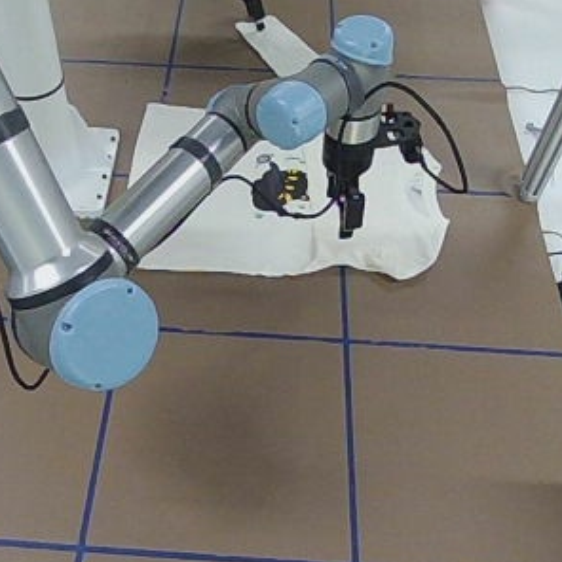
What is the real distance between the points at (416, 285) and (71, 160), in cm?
73.1
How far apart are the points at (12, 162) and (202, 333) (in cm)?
64.2
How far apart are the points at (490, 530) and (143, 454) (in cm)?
53.4
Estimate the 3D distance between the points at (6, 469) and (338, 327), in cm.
61.4
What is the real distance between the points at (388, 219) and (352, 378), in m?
0.39
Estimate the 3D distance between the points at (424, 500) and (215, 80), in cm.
112.7
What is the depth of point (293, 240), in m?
1.37
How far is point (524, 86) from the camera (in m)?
1.83
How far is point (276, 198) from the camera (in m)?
1.43
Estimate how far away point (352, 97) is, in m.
0.86
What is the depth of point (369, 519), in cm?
104.3
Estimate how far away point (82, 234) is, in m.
0.70
